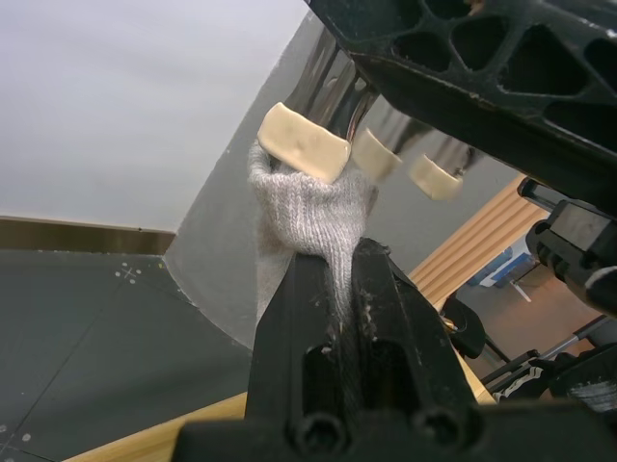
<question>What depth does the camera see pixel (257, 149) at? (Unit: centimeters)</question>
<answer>9.2 cm</answer>
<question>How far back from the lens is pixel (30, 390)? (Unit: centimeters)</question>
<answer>67.0 cm</answer>
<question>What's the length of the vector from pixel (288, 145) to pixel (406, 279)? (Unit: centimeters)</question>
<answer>3.9 cm</answer>
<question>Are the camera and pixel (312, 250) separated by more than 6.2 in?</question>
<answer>no</answer>
